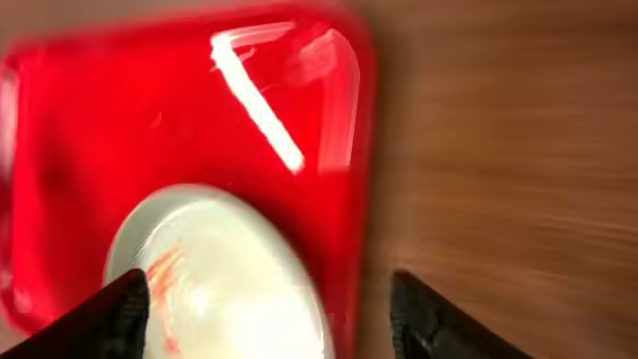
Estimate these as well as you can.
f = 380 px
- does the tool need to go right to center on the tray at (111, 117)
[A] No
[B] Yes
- A
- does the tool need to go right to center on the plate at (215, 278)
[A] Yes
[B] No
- B
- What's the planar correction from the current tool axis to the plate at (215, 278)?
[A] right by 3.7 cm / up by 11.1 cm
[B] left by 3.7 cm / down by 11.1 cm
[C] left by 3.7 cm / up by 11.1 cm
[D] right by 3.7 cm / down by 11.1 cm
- B
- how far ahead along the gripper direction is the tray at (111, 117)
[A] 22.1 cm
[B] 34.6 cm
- A
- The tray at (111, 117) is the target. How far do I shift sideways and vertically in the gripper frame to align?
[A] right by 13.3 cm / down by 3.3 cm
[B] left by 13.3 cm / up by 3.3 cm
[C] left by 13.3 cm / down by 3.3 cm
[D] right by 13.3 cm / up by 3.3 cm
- C
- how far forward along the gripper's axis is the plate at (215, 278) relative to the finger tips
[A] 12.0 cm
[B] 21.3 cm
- A
